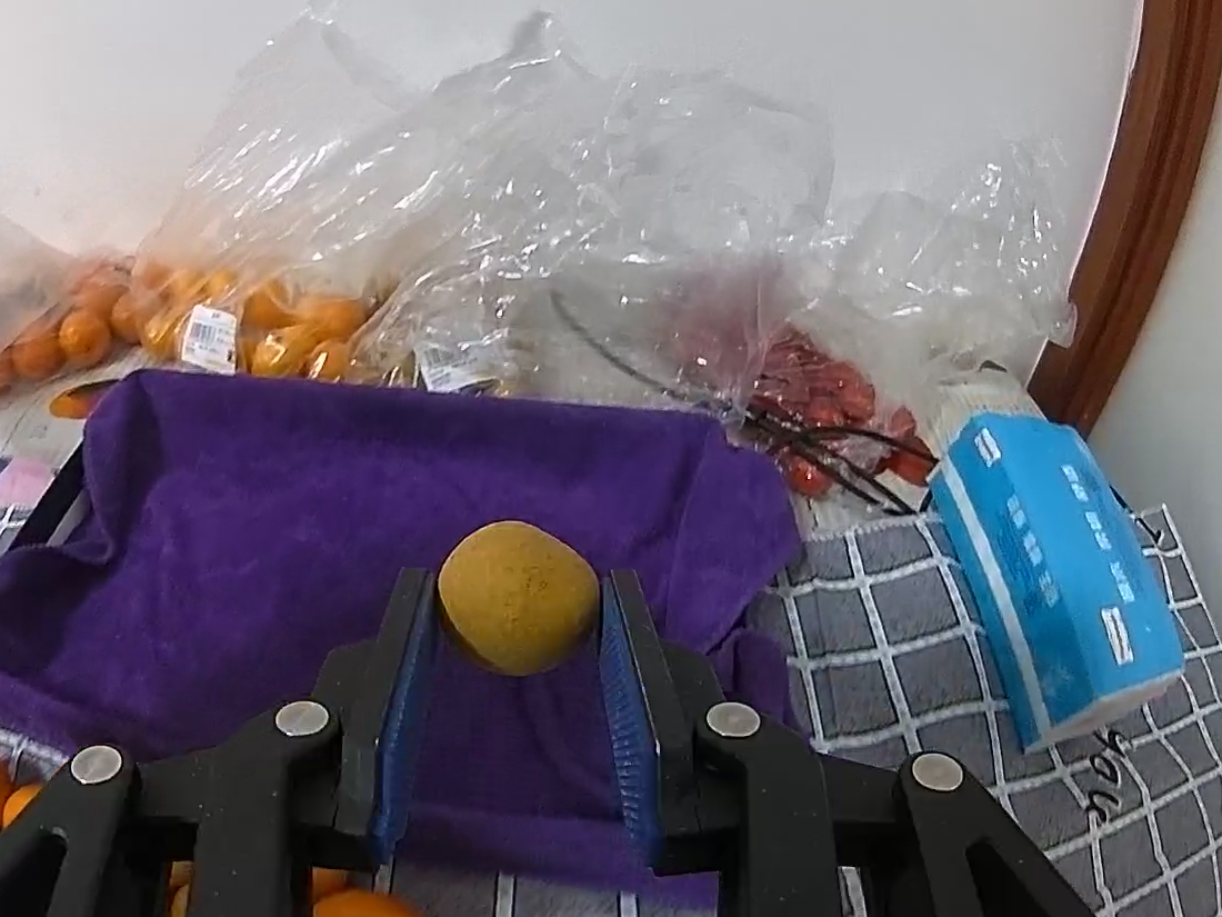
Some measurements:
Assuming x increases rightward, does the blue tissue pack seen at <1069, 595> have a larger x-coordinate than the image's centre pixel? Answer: yes
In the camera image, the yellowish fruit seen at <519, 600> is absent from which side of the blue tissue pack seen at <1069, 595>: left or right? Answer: right
